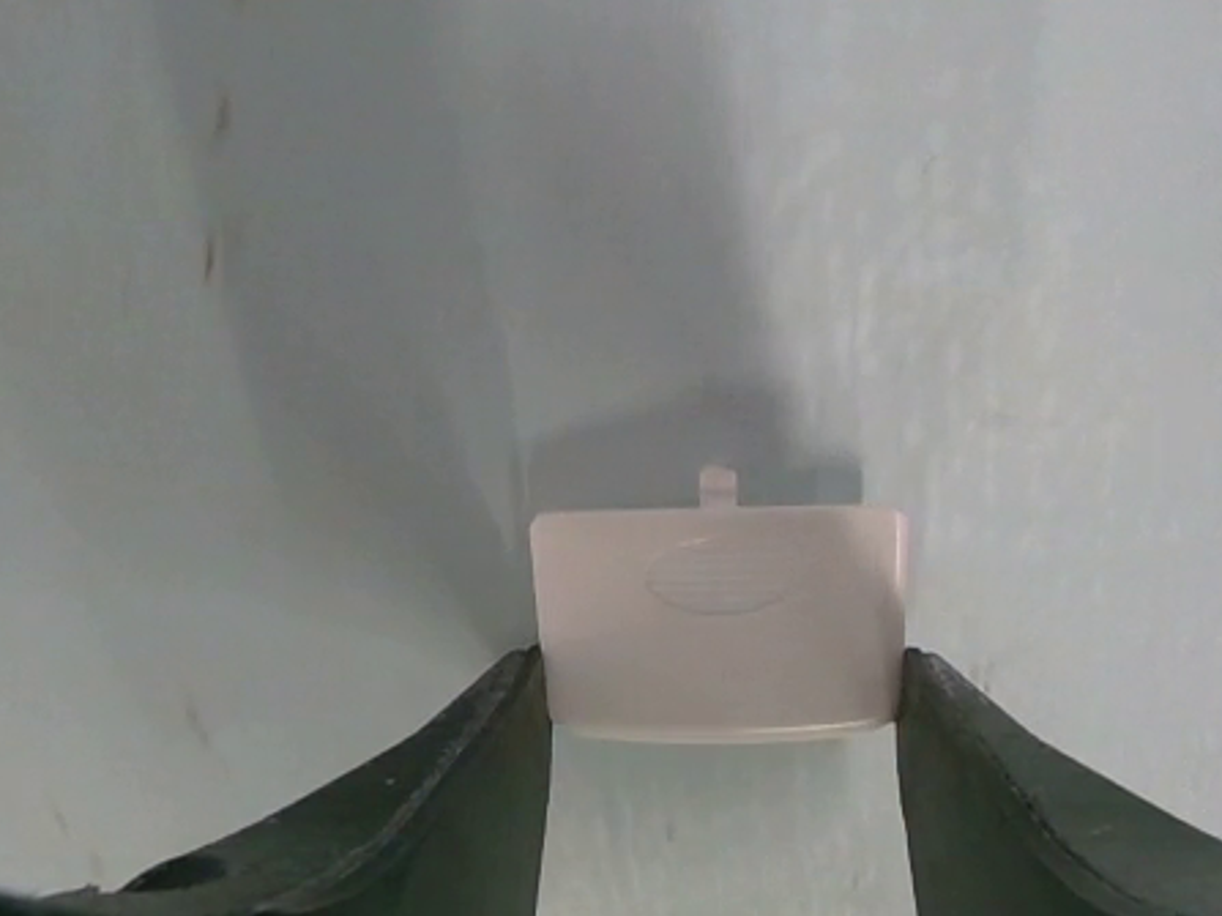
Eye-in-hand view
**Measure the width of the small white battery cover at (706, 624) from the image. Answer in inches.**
1.9 in

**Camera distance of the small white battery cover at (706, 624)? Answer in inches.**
5.5 in

